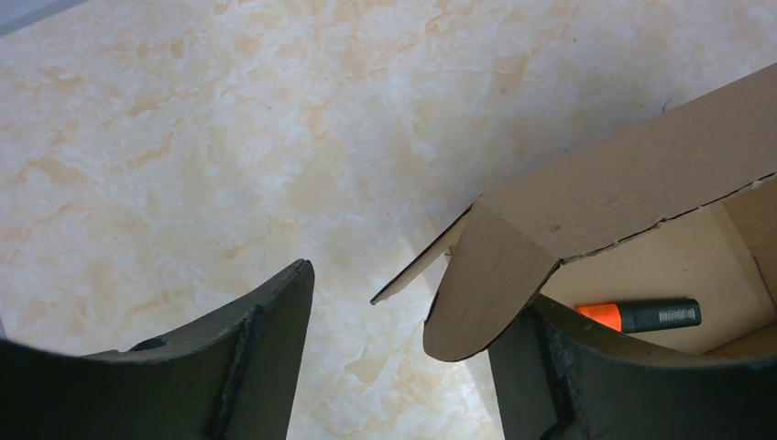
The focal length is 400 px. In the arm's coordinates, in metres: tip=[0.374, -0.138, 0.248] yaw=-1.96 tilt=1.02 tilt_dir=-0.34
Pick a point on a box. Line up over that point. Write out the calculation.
Box: at (683, 247)
Where the gripper would land: (415, 275)
Gap right in the image ≈ 0.249 m
Gap up in the image ≈ 0.025 m
Image right, in the arm's axes = (cos(yaw), sin(yaw)) = (cos(-1.96), sin(-1.96)) = (-0.379, -0.925)
Image up, in the arm's axes = (-sin(yaw), cos(yaw)) = (0.925, -0.379)
Move = gap right · image right + gap up · image up = 0.249 · (-0.379, -0.925) + 0.025 · (0.925, -0.379) = (-0.071, -0.240) m
Goal = tip + move = (0.374, -0.138) + (-0.071, -0.240) = (0.303, -0.378) m
Length of the move = √((-0.071)² + (-0.240)²) = 0.250 m
Already lined up (within 0.02 m)? 0.250 ≥ 0.02, so no
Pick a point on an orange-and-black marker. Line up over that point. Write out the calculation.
Orange-and-black marker: at (632, 316)
Where the gripper would land: (415, 275)
Gap right in the image ≈ 0.190 m
Gap up in the image ≈ -0.036 m
Image right, in the arm's axes = (cos(yaw), sin(yaw)) = (cos(-1.96), sin(-1.96)) = (-0.379, -0.925)
Image up, in the arm's axes = (-sin(yaw), cos(yaw)) = (0.925, -0.379)
Move = gap right · image right + gap up · image up = 0.190 · (-0.379, -0.925) + (-0.036) · (0.925, -0.379) = (-0.105, -0.162) m
Goal = tip + move = (0.374, -0.138) + (-0.105, -0.162) = (0.269, -0.300) m
Length of the move = √((-0.105)² + (-0.162)²) = 0.193 m
Already lined up (within 0.02 m)? 0.193 ≥ 0.02, so no
